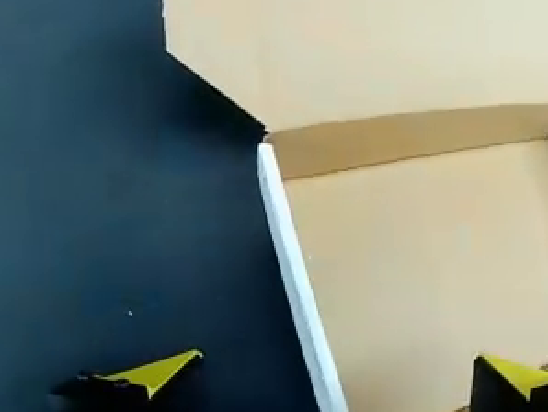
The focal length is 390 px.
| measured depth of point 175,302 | 0.170 m |
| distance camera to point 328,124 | 0.155 m |
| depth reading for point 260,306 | 0.171 m |
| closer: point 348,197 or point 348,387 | point 348,387 |
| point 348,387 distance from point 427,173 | 0.115 m |
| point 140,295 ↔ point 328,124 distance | 0.113 m |
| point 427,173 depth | 0.192 m |
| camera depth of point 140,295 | 0.171 m |
